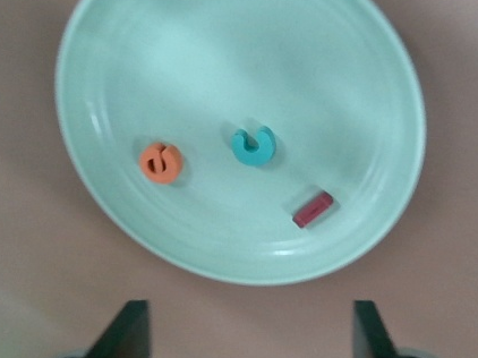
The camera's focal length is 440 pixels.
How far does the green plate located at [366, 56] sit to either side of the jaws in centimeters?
right by 5.4
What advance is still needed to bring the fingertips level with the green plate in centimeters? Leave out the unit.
6.2
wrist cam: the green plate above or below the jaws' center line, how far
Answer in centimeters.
up by 10.4
